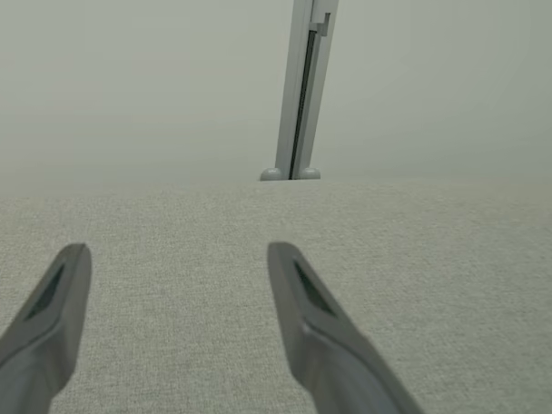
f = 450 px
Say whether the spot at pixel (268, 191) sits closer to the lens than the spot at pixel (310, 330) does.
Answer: Nope
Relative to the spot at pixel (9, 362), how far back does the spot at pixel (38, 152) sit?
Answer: The camera's distance to the spot at pixel (38, 152) is greater than its distance to the spot at pixel (9, 362) by 65.6 cm.
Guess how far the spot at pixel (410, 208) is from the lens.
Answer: The photo places the spot at pixel (410, 208) at a depth of 46.2 cm.
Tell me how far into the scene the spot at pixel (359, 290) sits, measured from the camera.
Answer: The camera sees the spot at pixel (359, 290) at a depth of 32.9 cm.
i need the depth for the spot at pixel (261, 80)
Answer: The photo places the spot at pixel (261, 80) at a depth of 77.0 cm.
